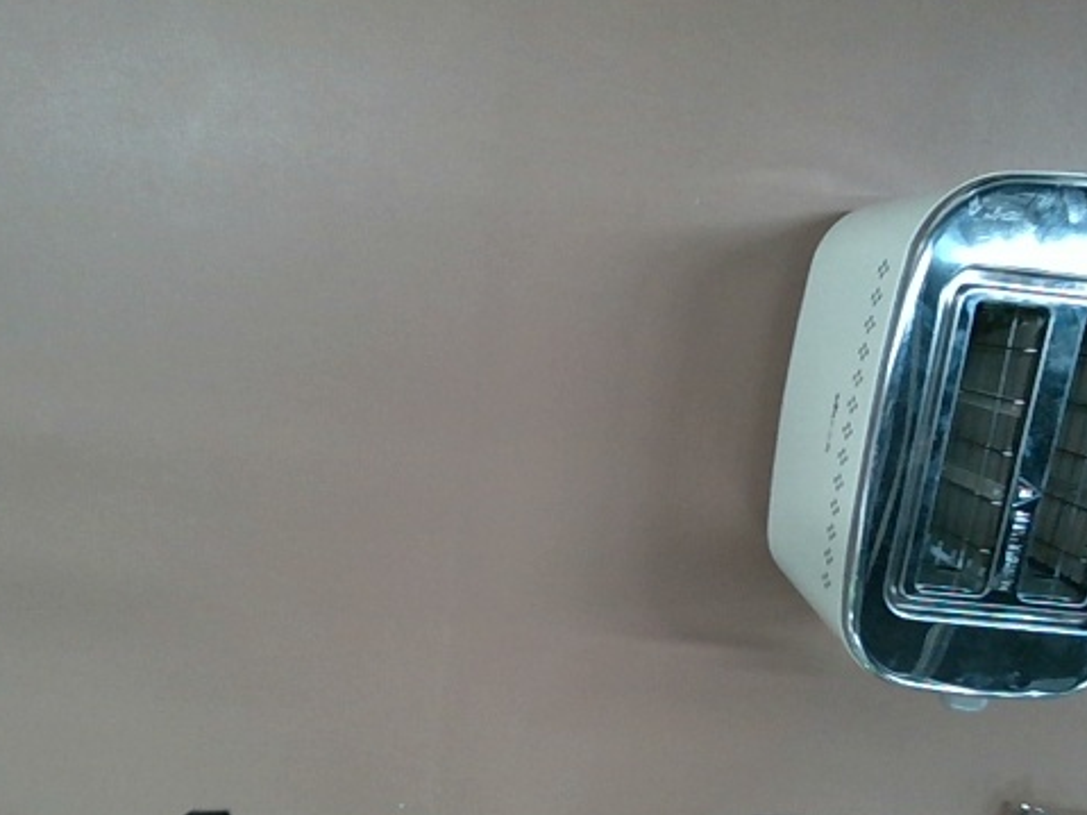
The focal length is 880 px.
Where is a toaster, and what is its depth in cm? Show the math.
Pixel: (1001, 364)
Edge pixels: (927, 686), (1045, 172)
Size in pixels = sqrt((1045 - 927)^2 + (686 - 172)^2) = 527 px
Physical size ≈ 24.4 cm
Distance from the camera = focal length * physical size / size in pixels = 880 * 24.4 / 527 = 40.7 cm
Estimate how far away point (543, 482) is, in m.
0.591
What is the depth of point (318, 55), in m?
0.524
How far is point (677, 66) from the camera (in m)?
0.530
